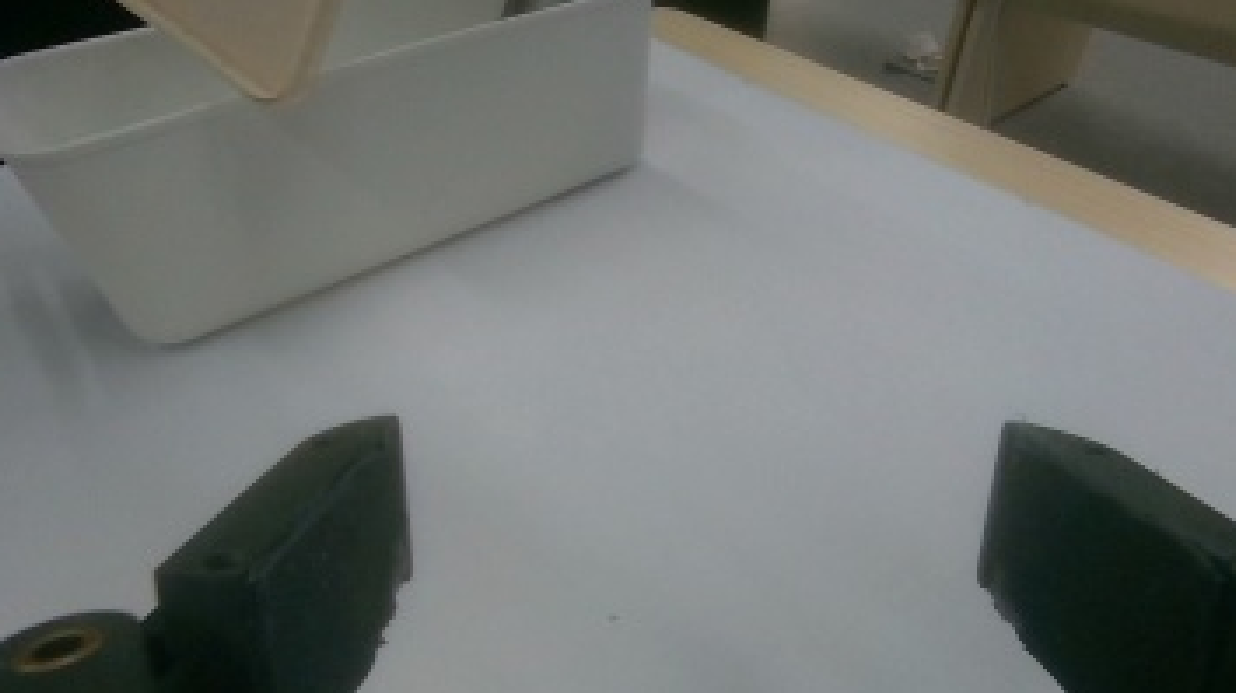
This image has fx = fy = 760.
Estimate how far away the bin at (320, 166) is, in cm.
31.8
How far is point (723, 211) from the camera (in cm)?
38.0
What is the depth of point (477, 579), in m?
0.238
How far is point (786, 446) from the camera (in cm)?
27.3
